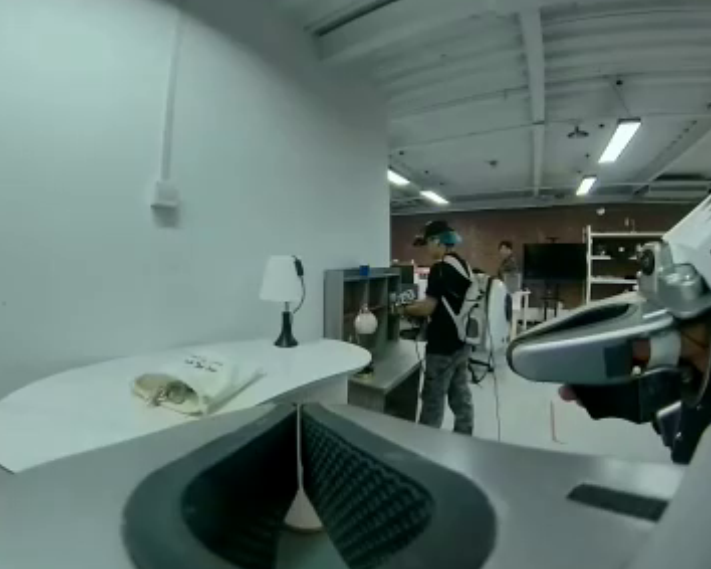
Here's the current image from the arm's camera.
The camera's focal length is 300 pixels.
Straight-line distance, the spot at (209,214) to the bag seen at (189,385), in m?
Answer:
0.743 metres.
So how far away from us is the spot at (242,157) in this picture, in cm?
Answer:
120.2 centimetres.
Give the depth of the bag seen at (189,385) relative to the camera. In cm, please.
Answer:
60.0 centimetres.
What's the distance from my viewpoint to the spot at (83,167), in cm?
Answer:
66.1 centimetres.
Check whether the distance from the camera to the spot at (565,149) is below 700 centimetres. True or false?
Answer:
True.
